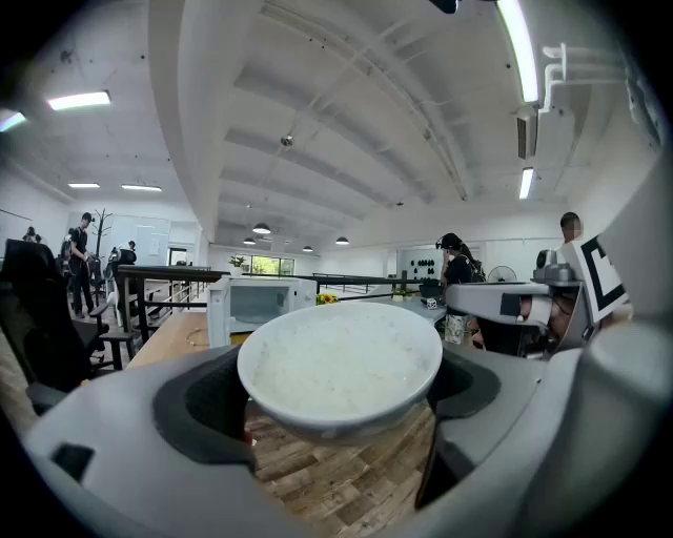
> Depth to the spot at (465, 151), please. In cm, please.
It's about 215.2cm away.
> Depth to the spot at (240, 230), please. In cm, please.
It's about 612.1cm away.
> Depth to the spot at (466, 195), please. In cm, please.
It's about 346.0cm away.
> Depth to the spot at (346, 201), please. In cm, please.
It's about 556.6cm away.
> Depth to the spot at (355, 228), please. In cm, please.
It's about 665.0cm away.
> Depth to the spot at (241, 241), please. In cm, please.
It's about 616.5cm away.
